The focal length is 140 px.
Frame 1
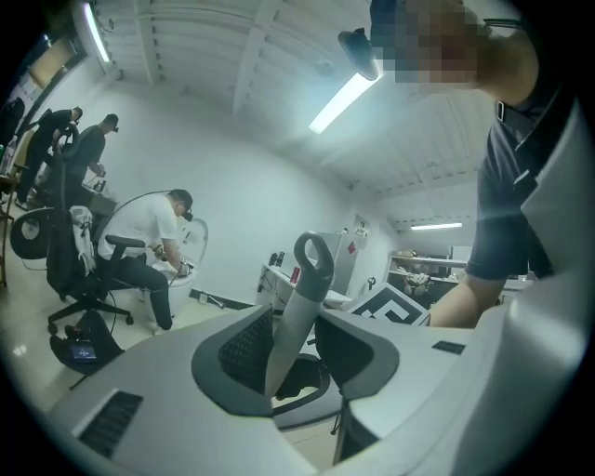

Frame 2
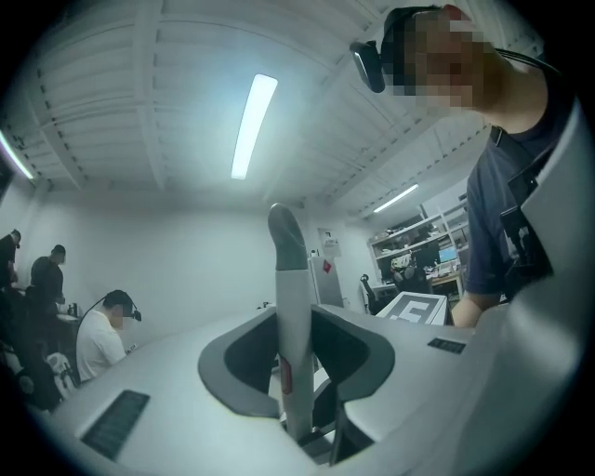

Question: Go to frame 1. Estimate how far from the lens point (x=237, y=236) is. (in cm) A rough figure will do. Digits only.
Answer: 182

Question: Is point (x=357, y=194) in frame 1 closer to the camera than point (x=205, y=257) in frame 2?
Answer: no

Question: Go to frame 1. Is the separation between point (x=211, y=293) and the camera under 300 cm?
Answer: yes

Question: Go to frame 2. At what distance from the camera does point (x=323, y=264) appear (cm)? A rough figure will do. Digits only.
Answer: 191

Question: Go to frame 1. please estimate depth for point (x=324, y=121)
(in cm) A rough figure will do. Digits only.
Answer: 132

